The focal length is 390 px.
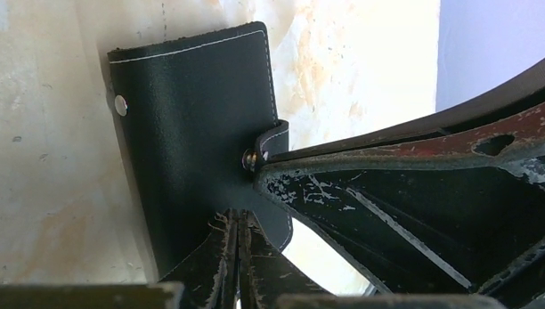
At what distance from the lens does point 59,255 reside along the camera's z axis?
10.7cm

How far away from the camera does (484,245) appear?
0.405 feet

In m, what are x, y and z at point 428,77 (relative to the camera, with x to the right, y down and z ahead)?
(0.197, -0.097, 0.511)

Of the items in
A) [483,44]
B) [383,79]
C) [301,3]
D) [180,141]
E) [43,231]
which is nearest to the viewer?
[43,231]

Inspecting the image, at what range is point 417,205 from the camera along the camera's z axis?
0.128m

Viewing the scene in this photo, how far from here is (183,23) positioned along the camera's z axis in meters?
0.143

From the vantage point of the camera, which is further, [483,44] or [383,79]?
[483,44]

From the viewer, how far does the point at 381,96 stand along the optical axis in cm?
35.6

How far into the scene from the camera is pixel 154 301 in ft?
0.103

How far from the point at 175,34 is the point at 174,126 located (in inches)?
1.52

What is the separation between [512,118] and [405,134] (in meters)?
0.029

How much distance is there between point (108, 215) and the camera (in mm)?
121

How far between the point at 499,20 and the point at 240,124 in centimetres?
55.7

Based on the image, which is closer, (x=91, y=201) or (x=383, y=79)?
(x=91, y=201)

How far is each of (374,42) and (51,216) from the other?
28.9 centimetres

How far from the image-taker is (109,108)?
0.118 metres

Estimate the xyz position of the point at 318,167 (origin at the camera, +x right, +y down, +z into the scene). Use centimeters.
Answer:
(1.5, 0.5, 13.3)

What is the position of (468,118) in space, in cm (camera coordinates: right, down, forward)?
(5.8, -1.0, 11.9)

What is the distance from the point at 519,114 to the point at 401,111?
316 mm

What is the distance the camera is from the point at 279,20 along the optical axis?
200 millimetres

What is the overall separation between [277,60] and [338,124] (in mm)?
91

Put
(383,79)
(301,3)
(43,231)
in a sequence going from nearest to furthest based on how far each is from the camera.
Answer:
(43,231)
(301,3)
(383,79)

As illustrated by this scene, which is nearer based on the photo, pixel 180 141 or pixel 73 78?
pixel 73 78
